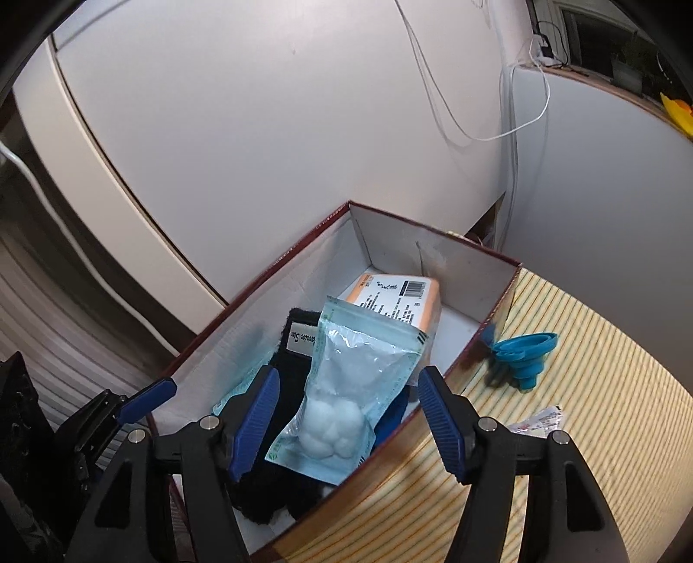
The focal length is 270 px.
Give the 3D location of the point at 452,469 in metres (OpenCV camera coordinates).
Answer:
(0.033, 0.053, 0.067)

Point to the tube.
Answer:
[246, 380]

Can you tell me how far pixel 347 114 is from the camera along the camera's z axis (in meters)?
0.213

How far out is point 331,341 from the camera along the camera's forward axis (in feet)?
0.575

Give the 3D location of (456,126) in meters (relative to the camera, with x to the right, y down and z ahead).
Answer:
(0.163, -0.260, 0.312)

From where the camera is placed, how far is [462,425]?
0.073 meters

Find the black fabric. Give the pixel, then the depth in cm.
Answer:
(295,360), 20.1 cm

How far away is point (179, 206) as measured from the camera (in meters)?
0.166

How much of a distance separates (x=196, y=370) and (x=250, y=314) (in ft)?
0.268

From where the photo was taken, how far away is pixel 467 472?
60 millimetres

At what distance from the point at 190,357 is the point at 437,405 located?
22.6 centimetres

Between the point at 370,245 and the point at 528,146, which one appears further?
the point at 528,146

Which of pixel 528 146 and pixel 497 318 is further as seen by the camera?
pixel 528 146

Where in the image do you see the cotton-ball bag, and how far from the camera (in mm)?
[347, 390], 168 mm

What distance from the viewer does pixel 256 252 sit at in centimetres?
23.4

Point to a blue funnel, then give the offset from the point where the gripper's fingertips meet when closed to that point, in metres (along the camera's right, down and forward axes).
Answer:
[524, 351], offset (0.135, 0.002, 0.041)

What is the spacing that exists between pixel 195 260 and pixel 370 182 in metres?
0.199

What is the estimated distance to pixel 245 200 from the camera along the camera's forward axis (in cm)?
20.1

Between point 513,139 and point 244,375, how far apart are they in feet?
2.155

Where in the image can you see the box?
(507, 286)

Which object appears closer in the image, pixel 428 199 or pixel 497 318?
pixel 497 318

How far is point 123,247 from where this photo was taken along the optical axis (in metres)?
0.142

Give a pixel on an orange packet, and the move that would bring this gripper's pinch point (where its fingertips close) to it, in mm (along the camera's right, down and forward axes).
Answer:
(399,303), offset (43, -34, 97)
